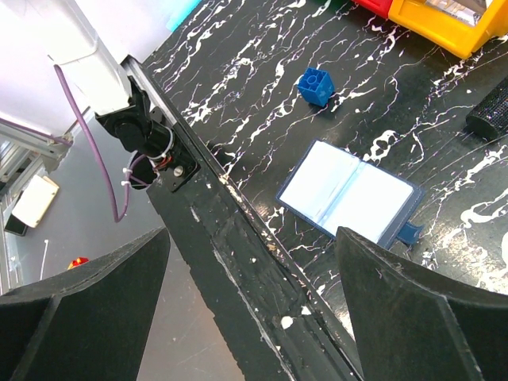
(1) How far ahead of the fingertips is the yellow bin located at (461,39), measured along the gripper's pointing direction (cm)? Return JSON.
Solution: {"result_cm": 27.0}
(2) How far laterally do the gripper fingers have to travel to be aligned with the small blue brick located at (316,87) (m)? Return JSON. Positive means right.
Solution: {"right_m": 0.084}
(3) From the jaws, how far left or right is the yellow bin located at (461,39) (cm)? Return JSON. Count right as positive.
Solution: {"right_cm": 23.1}
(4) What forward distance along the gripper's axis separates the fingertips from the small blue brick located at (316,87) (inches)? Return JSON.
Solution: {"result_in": 11.8}
